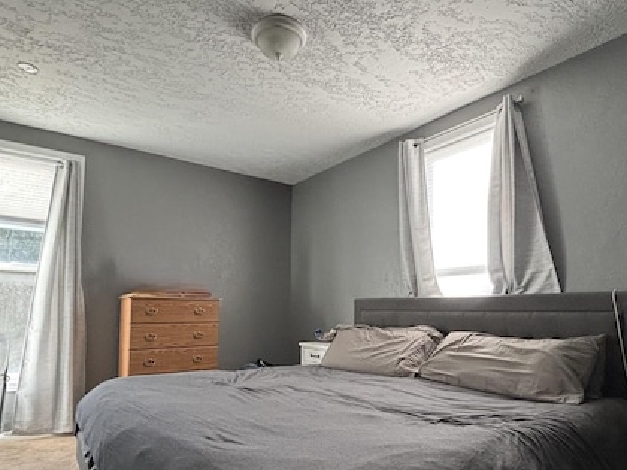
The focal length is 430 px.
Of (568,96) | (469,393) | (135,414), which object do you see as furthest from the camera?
(568,96)

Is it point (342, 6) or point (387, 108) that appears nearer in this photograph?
point (342, 6)

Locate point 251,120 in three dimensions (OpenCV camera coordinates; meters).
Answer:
(-0.49, -0.88, 3.43)

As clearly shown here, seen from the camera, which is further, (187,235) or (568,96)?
(187,235)

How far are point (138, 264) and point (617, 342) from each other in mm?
3635

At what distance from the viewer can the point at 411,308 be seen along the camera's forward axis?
3.15m

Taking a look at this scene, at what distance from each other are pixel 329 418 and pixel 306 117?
2.47 metres

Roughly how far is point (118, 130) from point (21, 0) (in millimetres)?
1501

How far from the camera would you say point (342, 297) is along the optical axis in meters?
4.11

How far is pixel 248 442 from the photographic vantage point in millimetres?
1161

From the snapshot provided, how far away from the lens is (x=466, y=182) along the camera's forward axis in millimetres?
3116

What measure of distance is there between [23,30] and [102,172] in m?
1.61

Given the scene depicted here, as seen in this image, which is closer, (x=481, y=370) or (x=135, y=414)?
(x=135, y=414)

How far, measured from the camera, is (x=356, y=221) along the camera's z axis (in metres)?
4.07

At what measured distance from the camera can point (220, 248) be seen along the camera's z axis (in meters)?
4.43

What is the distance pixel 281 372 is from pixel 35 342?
2181 millimetres

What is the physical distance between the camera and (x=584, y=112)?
2.53 meters

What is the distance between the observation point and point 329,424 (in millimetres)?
1366

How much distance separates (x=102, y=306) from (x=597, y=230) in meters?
3.72

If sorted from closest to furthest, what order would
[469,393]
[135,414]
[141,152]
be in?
[135,414] → [469,393] → [141,152]

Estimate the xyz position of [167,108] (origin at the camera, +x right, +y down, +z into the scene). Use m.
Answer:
(-1.07, -0.91, 3.22)

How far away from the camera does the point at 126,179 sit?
398 cm

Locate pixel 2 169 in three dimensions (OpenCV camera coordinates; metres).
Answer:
(-2.50, -0.51, 3.47)
